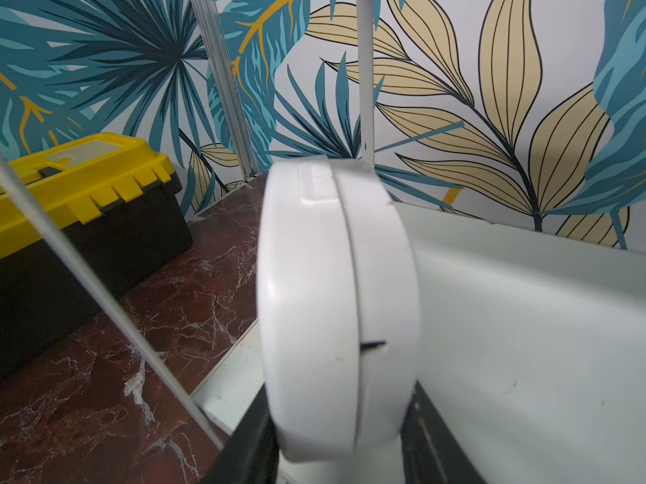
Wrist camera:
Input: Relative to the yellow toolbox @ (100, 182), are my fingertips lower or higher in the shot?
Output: Lower.
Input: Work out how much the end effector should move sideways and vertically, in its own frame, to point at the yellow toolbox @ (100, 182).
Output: 0.313 metres left, 0.026 metres down.
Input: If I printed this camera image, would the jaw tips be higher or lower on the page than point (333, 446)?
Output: Higher.
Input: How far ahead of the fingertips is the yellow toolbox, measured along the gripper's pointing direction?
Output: Approximately 0.289 metres.
